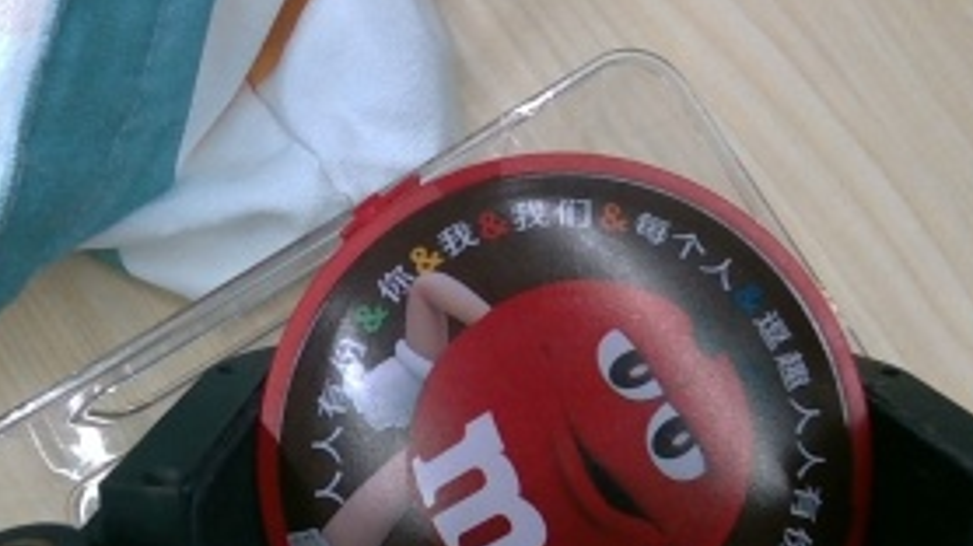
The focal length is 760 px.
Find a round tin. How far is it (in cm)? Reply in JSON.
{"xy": [565, 456], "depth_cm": 7.4}
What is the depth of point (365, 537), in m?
0.075
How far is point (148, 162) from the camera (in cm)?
15.7
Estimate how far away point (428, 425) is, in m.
0.074
